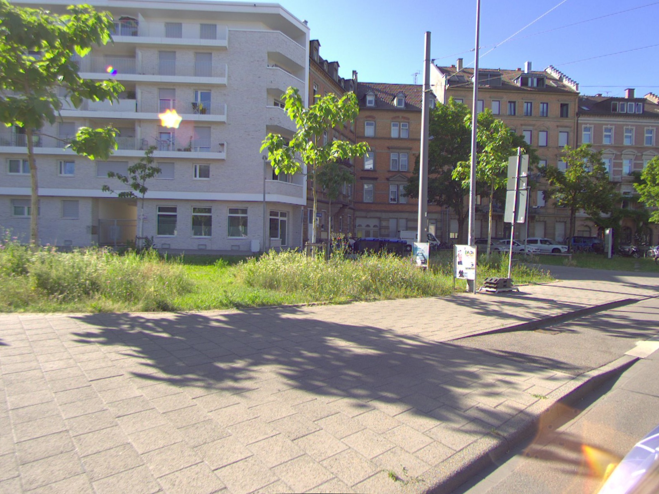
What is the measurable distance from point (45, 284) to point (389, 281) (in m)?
7.35

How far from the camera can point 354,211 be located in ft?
154

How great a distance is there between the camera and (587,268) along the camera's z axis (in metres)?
21.0

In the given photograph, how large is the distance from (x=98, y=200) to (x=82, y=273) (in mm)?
28264

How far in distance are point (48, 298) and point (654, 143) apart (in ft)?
203

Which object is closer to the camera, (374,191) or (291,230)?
(291,230)

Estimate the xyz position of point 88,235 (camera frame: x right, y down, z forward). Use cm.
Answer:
(-1881, -87, 3148)

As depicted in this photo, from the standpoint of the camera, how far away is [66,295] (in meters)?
7.25

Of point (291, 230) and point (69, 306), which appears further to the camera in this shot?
point (291, 230)

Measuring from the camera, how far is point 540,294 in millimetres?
11117

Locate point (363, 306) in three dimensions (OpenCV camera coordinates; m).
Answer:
(0.64, 1.10, 7.95)

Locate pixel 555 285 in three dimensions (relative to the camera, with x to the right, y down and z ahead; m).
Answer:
(7.32, 1.20, 13.41)

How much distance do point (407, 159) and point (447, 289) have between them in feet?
128

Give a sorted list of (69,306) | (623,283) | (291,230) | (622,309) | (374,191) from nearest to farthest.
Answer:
(69,306)
(622,309)
(623,283)
(291,230)
(374,191)

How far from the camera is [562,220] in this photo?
4913cm

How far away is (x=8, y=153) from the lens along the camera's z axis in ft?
100

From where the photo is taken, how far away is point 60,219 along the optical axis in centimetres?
3134

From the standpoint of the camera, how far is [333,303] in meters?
8.09

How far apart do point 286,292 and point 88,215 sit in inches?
1137

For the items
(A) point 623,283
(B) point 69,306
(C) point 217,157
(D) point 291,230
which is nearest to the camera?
(B) point 69,306

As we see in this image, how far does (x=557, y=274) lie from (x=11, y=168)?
37362mm

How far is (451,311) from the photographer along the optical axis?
8095mm

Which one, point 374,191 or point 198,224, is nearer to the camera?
point 198,224
